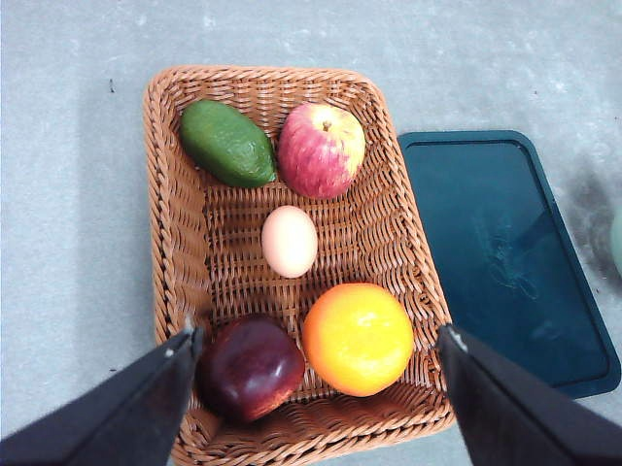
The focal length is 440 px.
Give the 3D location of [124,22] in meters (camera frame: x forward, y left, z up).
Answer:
(0.436, 0.195, 0.206)

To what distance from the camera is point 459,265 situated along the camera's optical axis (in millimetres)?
407

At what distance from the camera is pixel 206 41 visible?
448mm

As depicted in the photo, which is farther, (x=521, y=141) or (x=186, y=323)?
(x=521, y=141)

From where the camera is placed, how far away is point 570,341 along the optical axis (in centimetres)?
40.0

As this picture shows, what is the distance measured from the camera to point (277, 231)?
33.2 centimetres

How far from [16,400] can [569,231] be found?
0.496 metres

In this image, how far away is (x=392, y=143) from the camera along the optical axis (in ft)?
1.215

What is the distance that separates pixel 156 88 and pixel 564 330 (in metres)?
0.403

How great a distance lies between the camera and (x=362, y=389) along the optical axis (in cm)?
28.9

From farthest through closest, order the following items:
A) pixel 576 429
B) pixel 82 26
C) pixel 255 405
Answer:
pixel 82 26 > pixel 255 405 > pixel 576 429

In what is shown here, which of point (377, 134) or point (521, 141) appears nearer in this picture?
point (377, 134)

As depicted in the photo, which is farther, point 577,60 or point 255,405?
point 577,60

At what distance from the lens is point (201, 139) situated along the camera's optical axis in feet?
1.101

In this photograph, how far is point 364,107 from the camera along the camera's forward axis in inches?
15.50

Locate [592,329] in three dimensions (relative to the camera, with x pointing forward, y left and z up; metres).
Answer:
(0.410, -0.248, -0.090)

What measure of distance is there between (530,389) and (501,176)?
0.408 metres

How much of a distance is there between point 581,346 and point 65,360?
423 mm

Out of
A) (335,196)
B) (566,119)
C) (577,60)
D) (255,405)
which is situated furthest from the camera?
(577,60)

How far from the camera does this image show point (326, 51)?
1.572 ft

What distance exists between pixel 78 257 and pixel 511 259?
1.231 feet

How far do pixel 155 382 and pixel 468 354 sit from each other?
71 millimetres

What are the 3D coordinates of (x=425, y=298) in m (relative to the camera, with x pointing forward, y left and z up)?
(0.327, -0.075, -0.049)
